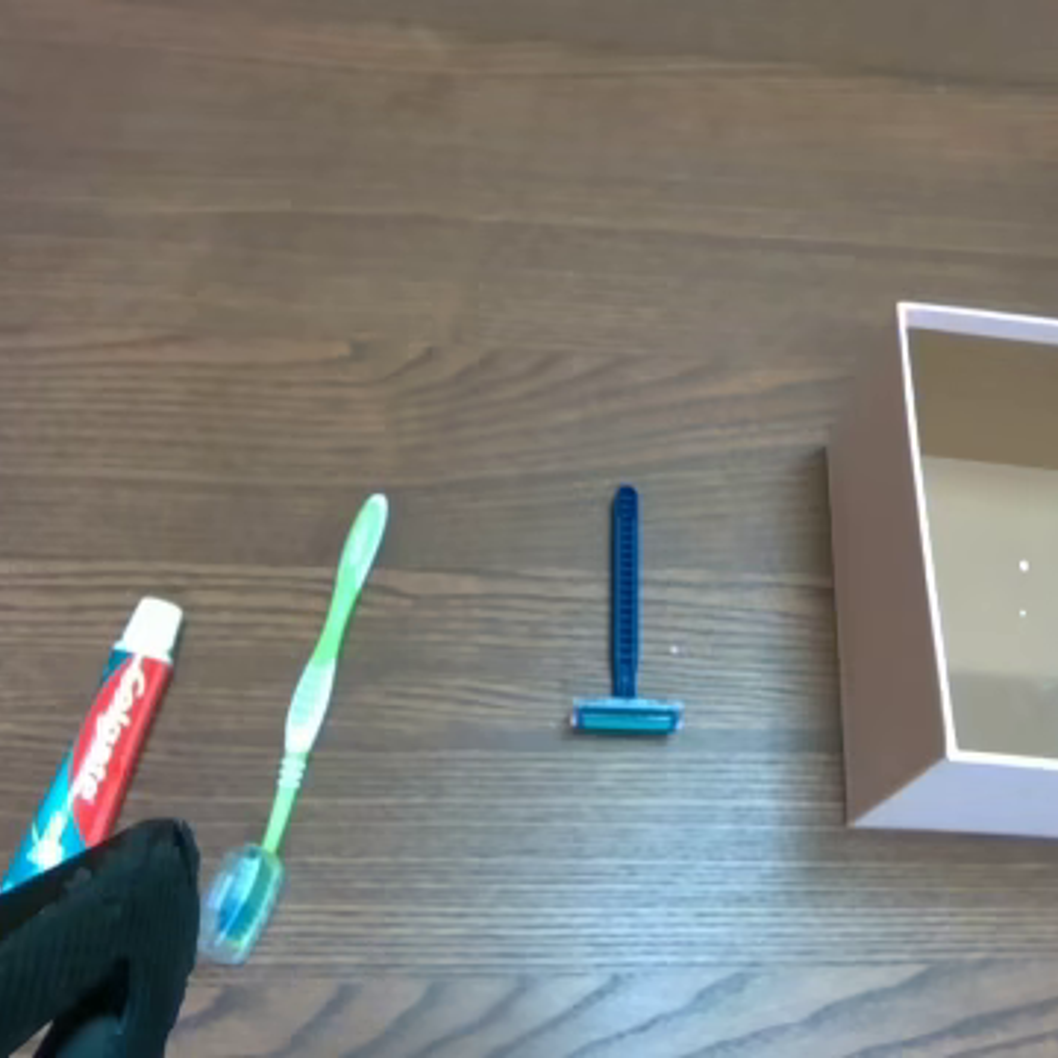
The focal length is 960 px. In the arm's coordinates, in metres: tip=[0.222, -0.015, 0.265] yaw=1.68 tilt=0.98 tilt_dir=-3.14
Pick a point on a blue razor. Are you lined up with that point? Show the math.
Blue razor: pixel (624, 621)
Spot straight below the gripper: (547, 1013)
Offset right in the picture ~ 0.022 m
Offset up in the picture ~ 0.148 m
Picture right, in the arm's axes = (cos(yaw), sin(yaw)) = (cos(1.68), sin(1.68)) = (-0.109, 0.994)
Picture up, in the arm's axes = (-sin(yaw), cos(yaw)) = (-0.994, -0.109)
Move = offset right * picture right + offset up * picture up = 0.022 * (-0.109, 0.994) + 0.148 * (-0.994, -0.109) = (-0.150, 0.006) m
Target = tip + move = (0.222, -0.015) + (-0.150, 0.006) = (0.072, -0.009) m
Length of the move = sqrt((-0.150)**2 + 0.006**2) = 0.150 m
Lined up (within 0.02 m)? 0.150 >= 0.02, so no
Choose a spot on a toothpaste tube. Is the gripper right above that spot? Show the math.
Toothpaste tube: pixel (95, 771)
Spot straight below the gripper: (547, 1013)
Offset right in the picture ~ -0.165 m
Offset up in the picture ~ 0.073 m
Picture right, in the arm's axes = (cos(yaw), sin(yaw)) = (cos(1.68), sin(1.68)) = (-0.109, 0.994)
Picture up, in the arm's axes = (-sin(yaw), cos(yaw)) = (-0.994, -0.109)
Move = offset right * picture right + offset up * picture up = -0.165 * (-0.109, 0.994) + 0.073 * (-0.994, -0.109) = (-0.055, -0.172) m
Target = tip + move = (0.222, -0.015) + (-0.055, -0.172) = (0.167, -0.187) m
Length of the move = sqrt((-0.055)**2 + (-0.172)**2) = 0.181 m
Lined up (within 0.02 m)? 0.181 >= 0.02, so no
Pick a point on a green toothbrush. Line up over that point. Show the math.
Green toothbrush: pixel (310, 706)
Spot straight below the gripper: (547, 1013)
Offset right in the picture ~ -0.099 m
Offset up in the picture ~ 0.105 m
Picture right, in the arm's axes = (cos(yaw), sin(yaw)) = (cos(1.68), sin(1.68)) = (-0.109, 0.994)
Picture up, in the arm's axes = (-sin(yaw), cos(yaw)) = (-0.994, -0.109)
Move = offset right * picture right + offset up * picture up = -0.099 * (-0.109, 0.994) + 0.105 * (-0.994, -0.109) = (-0.094, -0.110) m
Target = tip + move = (0.222, -0.015) + (-0.094, -0.110) = (0.128, -0.125) m
Length of the move = sqrt((-0.094)**2 + (-0.110)**2) = 0.145 m
Lined up before moving (within 0.02 m)? 0.145 >= 0.02, so no
